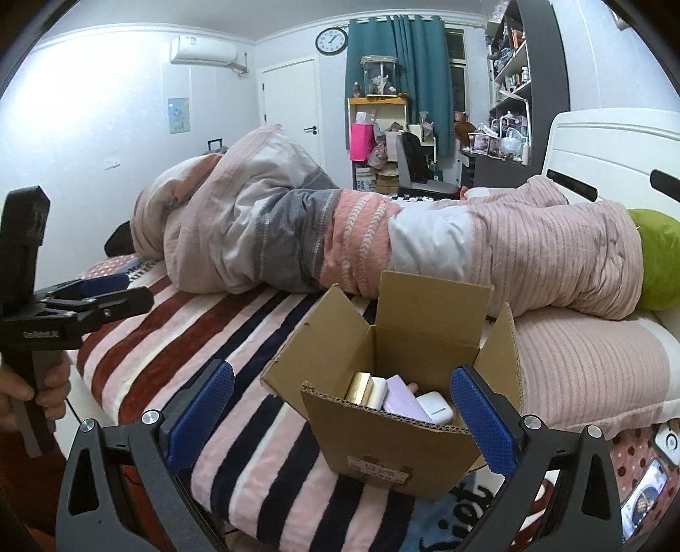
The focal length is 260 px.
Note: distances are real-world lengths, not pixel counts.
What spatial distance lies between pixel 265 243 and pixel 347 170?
2944 mm

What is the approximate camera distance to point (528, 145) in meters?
1.03

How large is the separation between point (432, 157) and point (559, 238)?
8.263ft

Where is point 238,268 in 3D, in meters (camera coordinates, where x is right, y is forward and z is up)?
(-0.203, 0.496, 0.044)

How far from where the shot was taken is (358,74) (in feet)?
7.25

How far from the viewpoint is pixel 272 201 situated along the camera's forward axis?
1.640 feet

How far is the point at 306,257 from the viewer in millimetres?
528

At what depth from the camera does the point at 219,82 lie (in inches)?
86.56

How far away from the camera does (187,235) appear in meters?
0.48

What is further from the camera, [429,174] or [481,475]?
[429,174]

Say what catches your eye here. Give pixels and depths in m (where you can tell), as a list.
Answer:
- cream case [376, 393]: 0.271 m
- cardboard box [408, 382]
- ribbed pink pillow [595, 365]
- white earbud case [436, 408]: 0.297 m

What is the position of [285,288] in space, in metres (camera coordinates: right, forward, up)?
(-0.120, 0.573, 0.003)

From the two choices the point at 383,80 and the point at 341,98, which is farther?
the point at 341,98

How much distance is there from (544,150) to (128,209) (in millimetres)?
3209

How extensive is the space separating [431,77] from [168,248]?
299.6cm

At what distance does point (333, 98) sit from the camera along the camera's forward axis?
8.498 ft

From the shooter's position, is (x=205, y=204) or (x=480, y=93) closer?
(x=205, y=204)

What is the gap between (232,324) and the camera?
0.50m
